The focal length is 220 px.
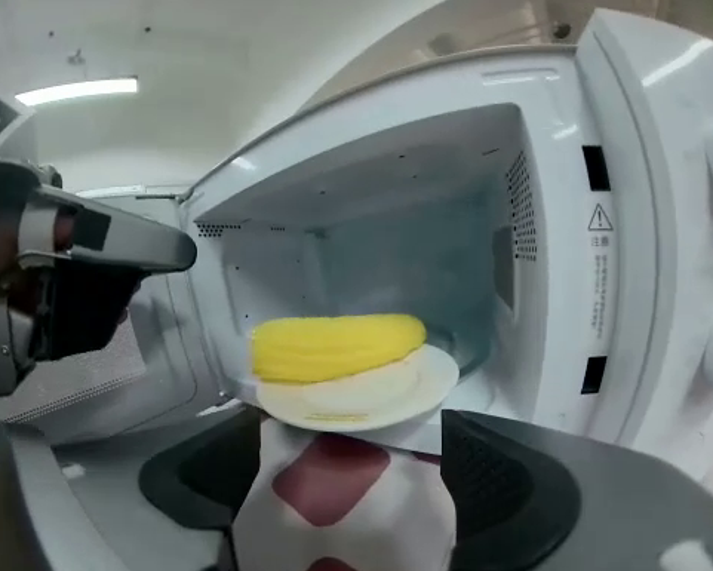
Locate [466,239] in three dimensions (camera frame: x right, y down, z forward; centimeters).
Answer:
(16.3, -6.9, 31.5)

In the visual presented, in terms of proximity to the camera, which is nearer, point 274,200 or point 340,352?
point 340,352

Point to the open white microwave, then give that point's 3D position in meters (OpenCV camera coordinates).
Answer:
(383, 235), at (0.044, -0.083, 0.365)

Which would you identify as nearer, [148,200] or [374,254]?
[148,200]

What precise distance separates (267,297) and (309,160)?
21.2cm

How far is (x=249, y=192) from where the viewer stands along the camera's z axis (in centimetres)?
16.6

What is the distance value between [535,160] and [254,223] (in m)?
0.289

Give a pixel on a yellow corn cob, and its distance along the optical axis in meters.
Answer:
[335, 346], 0.151 meters

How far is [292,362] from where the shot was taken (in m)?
0.145

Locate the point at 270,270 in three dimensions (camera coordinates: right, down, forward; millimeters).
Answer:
(-123, -22, 308)

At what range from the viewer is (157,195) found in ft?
0.552

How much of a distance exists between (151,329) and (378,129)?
25.1 centimetres

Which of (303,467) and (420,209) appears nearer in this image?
(303,467)

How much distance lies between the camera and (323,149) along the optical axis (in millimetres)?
125

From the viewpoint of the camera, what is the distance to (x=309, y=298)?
389mm

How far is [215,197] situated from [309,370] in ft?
0.549

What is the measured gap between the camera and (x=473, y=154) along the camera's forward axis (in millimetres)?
142

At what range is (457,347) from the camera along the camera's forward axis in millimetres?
225

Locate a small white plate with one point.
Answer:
(377, 396)

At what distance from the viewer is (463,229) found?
0.314m
